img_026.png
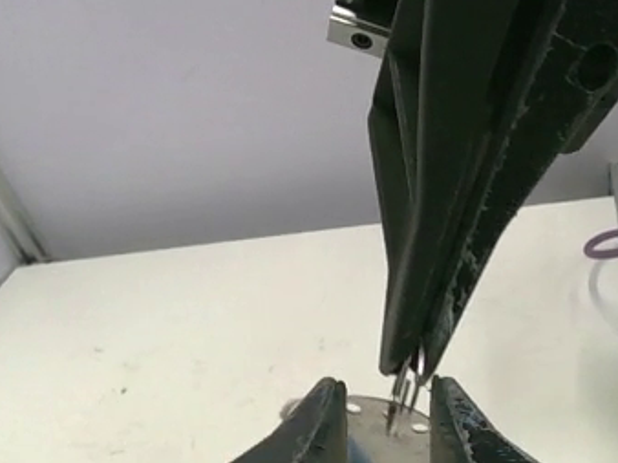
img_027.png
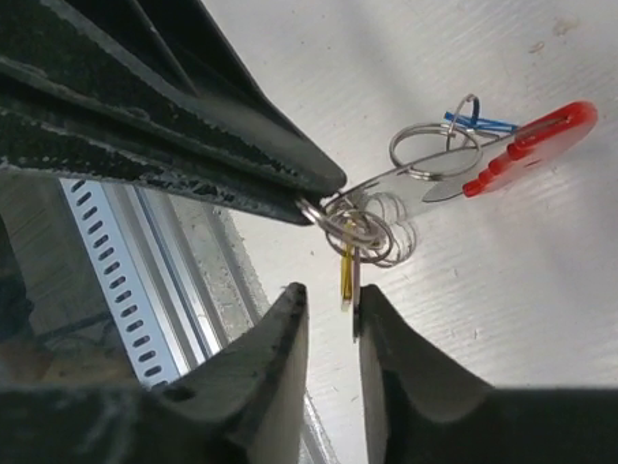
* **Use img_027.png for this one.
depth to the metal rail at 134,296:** 0.370 meters
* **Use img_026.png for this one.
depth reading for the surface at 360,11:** 0.195 meters
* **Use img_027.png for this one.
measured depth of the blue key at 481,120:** 0.246 meters
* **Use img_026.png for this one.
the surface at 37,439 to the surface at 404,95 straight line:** 0.567 meters
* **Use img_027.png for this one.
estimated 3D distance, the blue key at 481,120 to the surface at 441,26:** 0.050 meters
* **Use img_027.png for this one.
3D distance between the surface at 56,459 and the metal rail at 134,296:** 0.354 meters
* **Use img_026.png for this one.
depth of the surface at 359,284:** 0.680 meters
